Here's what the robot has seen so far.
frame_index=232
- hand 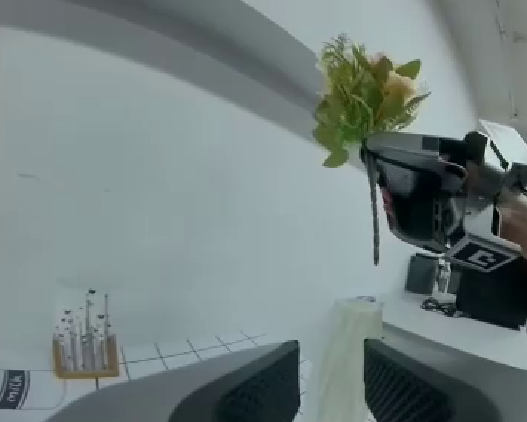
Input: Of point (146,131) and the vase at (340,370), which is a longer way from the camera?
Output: point (146,131)
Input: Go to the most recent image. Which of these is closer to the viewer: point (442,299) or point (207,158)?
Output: point (207,158)
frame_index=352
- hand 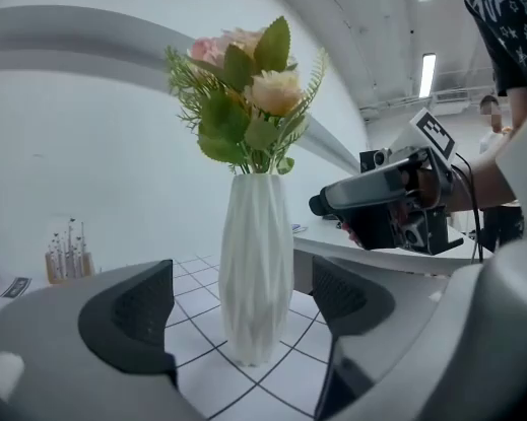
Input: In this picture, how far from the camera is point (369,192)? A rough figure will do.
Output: 12 centimeters
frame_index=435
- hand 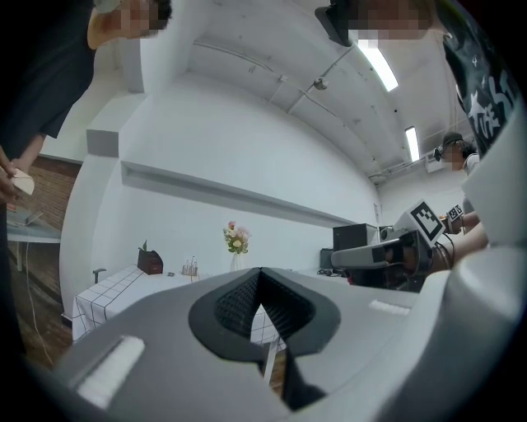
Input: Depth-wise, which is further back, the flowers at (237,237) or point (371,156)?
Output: point (371,156)
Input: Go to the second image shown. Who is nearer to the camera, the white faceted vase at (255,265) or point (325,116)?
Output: the white faceted vase at (255,265)
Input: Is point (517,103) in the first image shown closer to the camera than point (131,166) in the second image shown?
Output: nope
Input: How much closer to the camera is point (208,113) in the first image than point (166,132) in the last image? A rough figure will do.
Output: 29 centimeters
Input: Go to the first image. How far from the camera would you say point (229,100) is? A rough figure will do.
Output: 58 centimeters
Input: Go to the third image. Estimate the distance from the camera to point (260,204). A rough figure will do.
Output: 129 centimeters
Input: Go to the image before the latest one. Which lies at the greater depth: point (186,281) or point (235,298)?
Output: point (186,281)
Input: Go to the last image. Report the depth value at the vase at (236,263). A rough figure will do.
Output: 61 centimeters
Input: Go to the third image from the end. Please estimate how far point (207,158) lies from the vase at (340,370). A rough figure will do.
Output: 52 centimeters
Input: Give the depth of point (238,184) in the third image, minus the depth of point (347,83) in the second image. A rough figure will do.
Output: -106 centimeters
